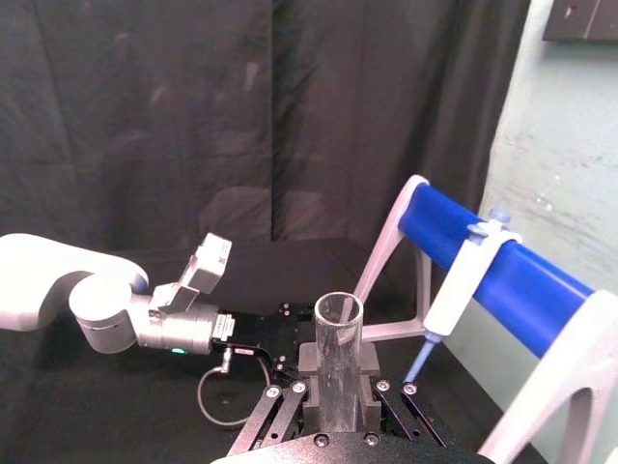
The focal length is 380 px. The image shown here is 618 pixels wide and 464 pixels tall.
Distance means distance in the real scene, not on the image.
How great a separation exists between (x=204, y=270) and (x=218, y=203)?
499 mm

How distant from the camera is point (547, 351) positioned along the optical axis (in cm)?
30.4

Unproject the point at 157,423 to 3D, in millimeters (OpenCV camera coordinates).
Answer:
(-177, 226, 445)

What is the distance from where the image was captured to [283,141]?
78.7cm

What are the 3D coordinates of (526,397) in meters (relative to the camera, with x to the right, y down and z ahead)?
(0.176, 0.133, 0.304)

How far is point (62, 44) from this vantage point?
60.3cm

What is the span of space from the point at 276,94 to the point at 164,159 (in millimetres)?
250

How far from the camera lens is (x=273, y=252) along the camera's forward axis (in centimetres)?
83.9

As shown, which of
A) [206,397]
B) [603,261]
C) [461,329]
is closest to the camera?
[206,397]

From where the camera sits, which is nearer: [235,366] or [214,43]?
[235,366]

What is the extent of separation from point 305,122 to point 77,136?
0.425 metres

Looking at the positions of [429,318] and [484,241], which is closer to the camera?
[484,241]

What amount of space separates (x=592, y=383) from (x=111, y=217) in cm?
78.9

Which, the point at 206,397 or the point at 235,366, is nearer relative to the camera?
the point at 206,397

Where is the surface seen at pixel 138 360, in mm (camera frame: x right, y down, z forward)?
(-237, 178, 527)

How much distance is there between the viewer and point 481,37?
715 mm

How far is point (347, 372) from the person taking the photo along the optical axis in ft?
0.450

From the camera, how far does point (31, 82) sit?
61.8 cm

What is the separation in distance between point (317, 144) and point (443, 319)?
52.2 centimetres

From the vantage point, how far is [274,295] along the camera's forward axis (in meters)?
0.704

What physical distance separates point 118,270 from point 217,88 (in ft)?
1.332

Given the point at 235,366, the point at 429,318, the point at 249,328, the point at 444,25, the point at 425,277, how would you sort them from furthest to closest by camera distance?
the point at 444,25
the point at 425,277
the point at 235,366
the point at 249,328
the point at 429,318

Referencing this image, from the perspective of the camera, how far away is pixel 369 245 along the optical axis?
36.22 inches
